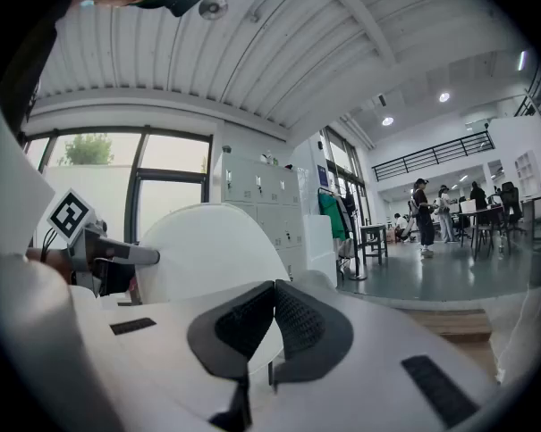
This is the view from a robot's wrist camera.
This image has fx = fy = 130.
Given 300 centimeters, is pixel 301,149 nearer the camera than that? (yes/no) yes
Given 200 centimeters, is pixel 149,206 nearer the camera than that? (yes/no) yes
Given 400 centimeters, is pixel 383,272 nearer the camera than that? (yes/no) yes
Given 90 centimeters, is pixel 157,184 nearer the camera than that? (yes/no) no
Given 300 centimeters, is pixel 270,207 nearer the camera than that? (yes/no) yes
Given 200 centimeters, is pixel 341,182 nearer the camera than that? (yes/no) no
